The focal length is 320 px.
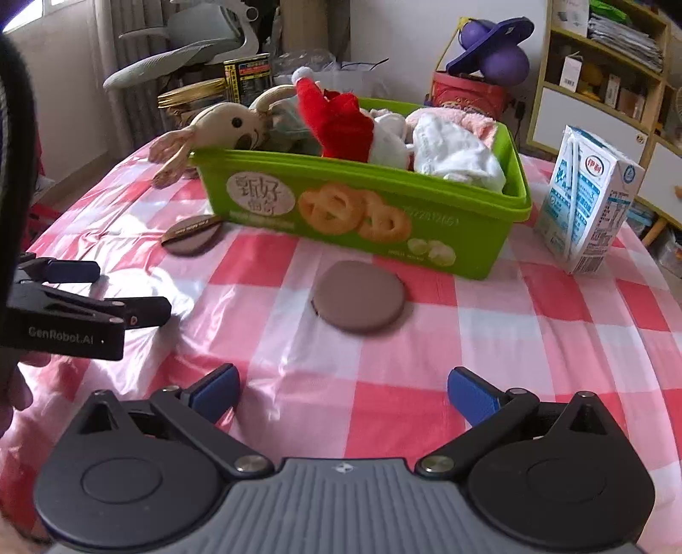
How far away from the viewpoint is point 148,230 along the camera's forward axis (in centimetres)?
25.3

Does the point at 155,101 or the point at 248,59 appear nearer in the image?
the point at 248,59

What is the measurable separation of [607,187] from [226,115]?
27.3cm

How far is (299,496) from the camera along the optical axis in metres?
0.05

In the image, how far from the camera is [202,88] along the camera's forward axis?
10.24 inches

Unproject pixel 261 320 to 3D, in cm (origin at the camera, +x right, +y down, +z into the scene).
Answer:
(-4.7, 1.4, 17.7)

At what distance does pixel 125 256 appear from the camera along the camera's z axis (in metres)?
0.23

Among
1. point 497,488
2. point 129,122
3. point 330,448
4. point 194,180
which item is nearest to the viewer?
point 497,488

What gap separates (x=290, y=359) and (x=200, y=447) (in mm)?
98

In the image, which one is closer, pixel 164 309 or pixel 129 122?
pixel 164 309

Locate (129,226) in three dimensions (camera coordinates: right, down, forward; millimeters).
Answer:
(-214, -69, 262)

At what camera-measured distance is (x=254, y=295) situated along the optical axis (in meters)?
0.19

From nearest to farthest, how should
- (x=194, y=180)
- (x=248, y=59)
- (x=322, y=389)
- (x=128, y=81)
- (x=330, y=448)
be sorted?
(x=330, y=448) < (x=322, y=389) < (x=248, y=59) < (x=194, y=180) < (x=128, y=81)

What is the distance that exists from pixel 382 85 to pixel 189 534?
1.26 m

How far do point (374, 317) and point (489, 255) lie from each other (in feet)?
0.28

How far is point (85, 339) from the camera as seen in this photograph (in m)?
0.10

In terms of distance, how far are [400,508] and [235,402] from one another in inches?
4.52

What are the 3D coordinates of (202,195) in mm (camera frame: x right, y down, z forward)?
(-144, -102, 290)

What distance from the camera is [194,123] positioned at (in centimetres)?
18.9

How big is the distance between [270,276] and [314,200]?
5.8 cm

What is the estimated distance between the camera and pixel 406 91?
110.7cm

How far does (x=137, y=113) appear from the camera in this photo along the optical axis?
1.11 metres

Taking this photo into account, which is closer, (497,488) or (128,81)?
(497,488)
